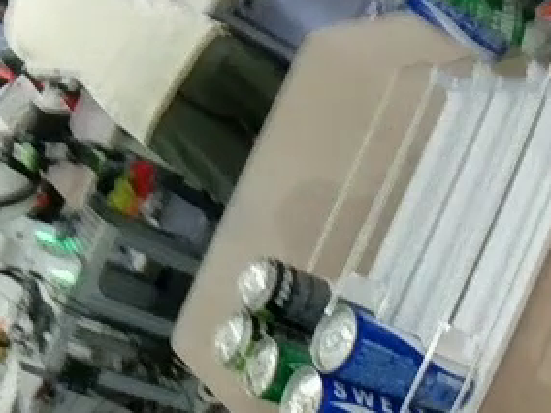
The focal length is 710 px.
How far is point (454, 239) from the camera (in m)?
0.651
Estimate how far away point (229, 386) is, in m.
0.942
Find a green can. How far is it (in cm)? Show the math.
Pixel: (274, 357)
Endpoints: (248, 392), (294, 341)
Size in pixels = √((294 - 248)² + (392 - 341)²) = 69 px
Real size ≈ 5.9 cm
Depth = focal length · real size / size in pixels = 710 · 5.9 / 69 = 60.7 cm
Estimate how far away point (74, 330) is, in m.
3.040
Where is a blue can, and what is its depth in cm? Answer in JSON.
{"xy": [326, 410], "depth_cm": 51.3}
